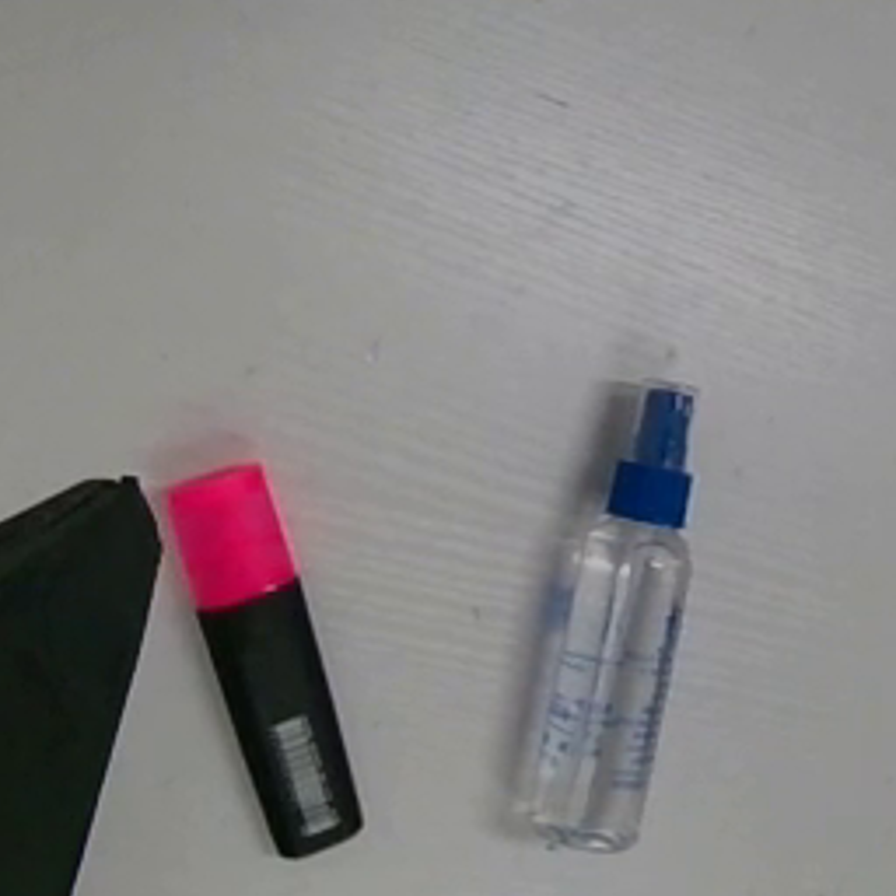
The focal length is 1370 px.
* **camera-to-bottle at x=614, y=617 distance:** 15.2 inches
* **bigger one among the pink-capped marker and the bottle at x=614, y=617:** the bottle
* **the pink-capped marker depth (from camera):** 13.9 inches
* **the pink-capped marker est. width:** 1.0 inches
